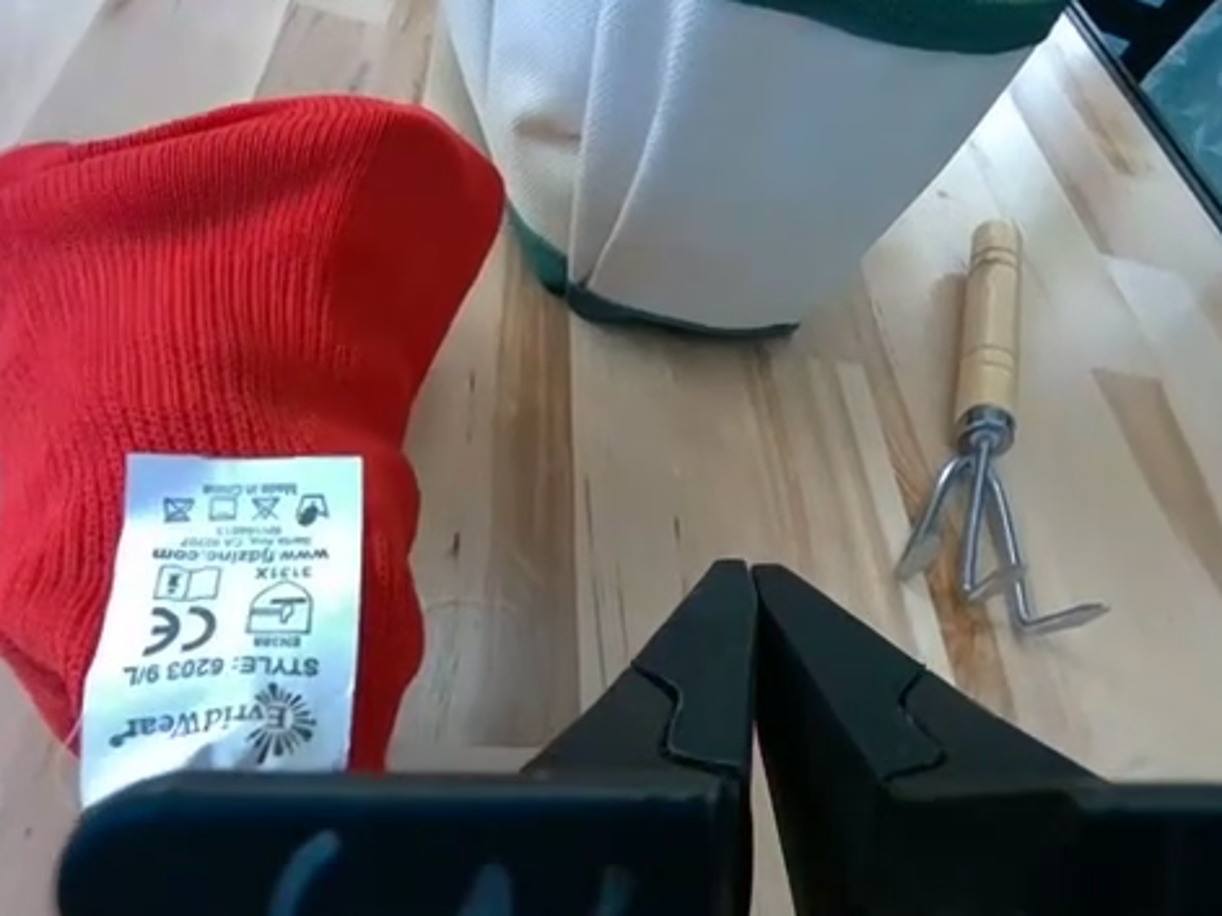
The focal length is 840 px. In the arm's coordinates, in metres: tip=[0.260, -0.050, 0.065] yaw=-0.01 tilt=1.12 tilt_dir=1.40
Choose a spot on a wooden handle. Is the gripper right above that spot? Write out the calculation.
Wooden handle: pixel (989, 338)
Where the gripper would land: (610, 804)
Gap right in the image ≈ 0.111 m
Gap up in the image ≈ 0.150 m
Image right, in the arm's axes = (cos(yaw), sin(yaw)) = (cos(-0.01), sin(-0.01)) = (1.000, -0.010)
Image up, in the arm's axes = (-sin(yaw), cos(yaw)) = (0.010, 1.000)
Move = gap right * image right + gap up * image up = 0.111 * (1.000, -0.010) + 0.150 * (0.010, 1.000) = (0.113, 0.149) m
Goal = tip + move = (0.260, -0.050) + (0.113, 0.149) = (0.373, 0.099) m
Distance to move = sqrt(0.113^2 + 0.149^2) = 0.187 m
Lined up (within 0.02 m)? 0.187 >= 0.02, so no
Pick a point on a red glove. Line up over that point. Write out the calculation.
Red glove: pixel (177, 289)
Where the gripper would land: (610, 804)
Gap right in the image ≈ -0.083 m
Gap up in the image ≈ 0.041 m
Image right, in the arm's axes = (cos(yaw), sin(yaw)) = (cos(-0.01), sin(-0.01)) = (1.000, -0.010)
Image up, in the arm's axes = (-sin(yaw), cos(yaw)) = (0.010, 1.000)
Move = gap right * image right + gap up * image up = -0.083 * (1.000, -0.010) + 0.041 * (0.010, 1.000) = (-0.083, 0.042) m
Goal = tip + move = (0.260, -0.050) + (-0.083, 0.042) = (0.177, -0.008) m
Distance to move = sqrt((-0.083)^2 + 0.042^2) = 0.093 m
Lined up to begin with (within 0.02 m)? 0.093 >= 0.02, so no
